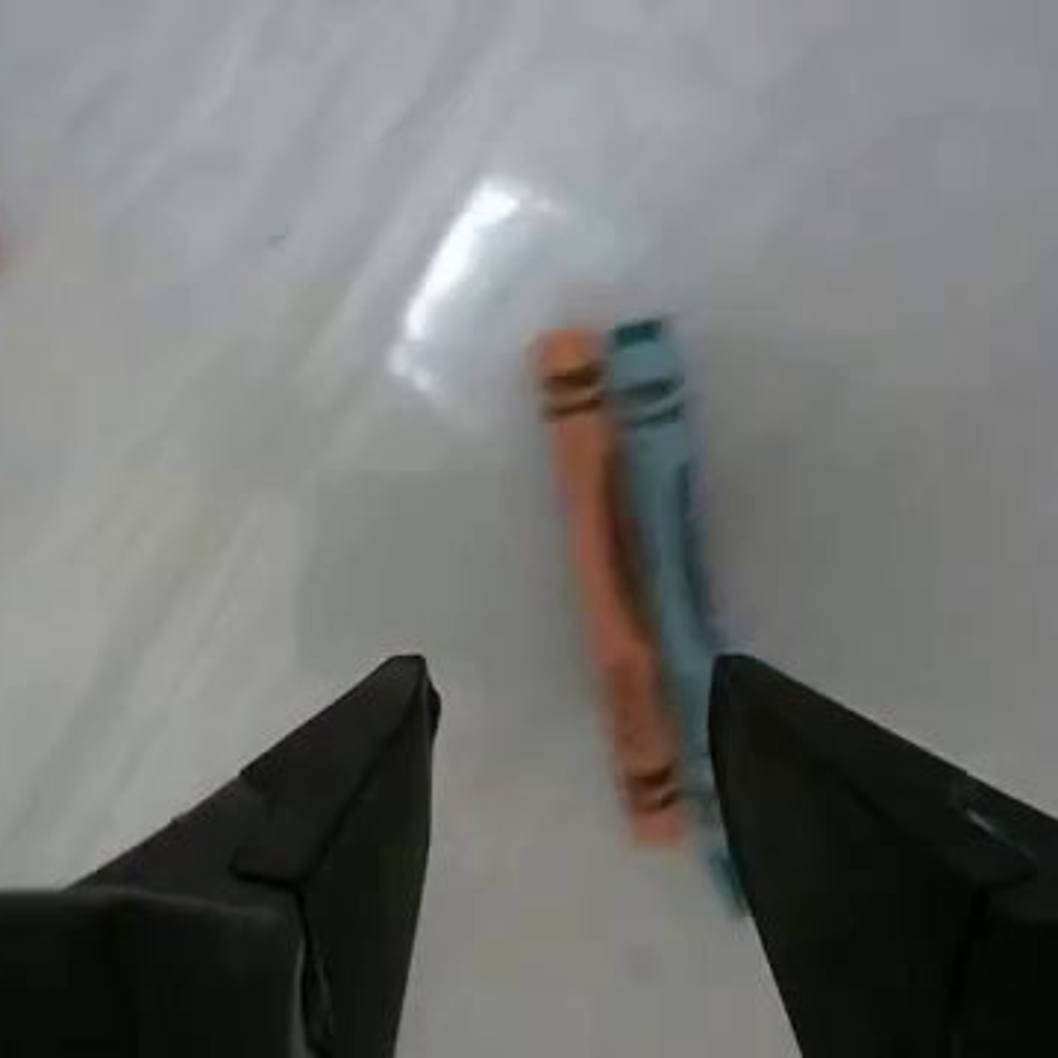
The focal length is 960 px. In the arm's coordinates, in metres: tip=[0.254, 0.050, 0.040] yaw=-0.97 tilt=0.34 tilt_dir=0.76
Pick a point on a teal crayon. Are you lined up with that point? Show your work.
Teal crayon: at (662, 527)
Spot straight below the gripper: (564, 666)
Gap right in the image ≈ 0.013 m
Gap up in the image ≈ 0.020 m
Image right, in the arm's axes = (cos(yaw), sin(yaw)) = (cos(-0.97), sin(-0.97)) = (0.565, -0.825)
Image up, in the arm's axes = (-sin(yaw), cos(yaw)) = (0.825, 0.565)
Move = gap right · image right + gap up · image up = 0.013 · (0.565, -0.825) + 0.020 · (0.825, 0.565) = (0.024, 0.001) m
Target = tip + move = (0.254, 0.050) + (0.024, 0.001) = (0.278, 0.051) m
Length of the move = √(0.024² + 0.001²) = 0.024 m
Lined up (within 0.02 m)? 0.024 ≥ 0.02, so no
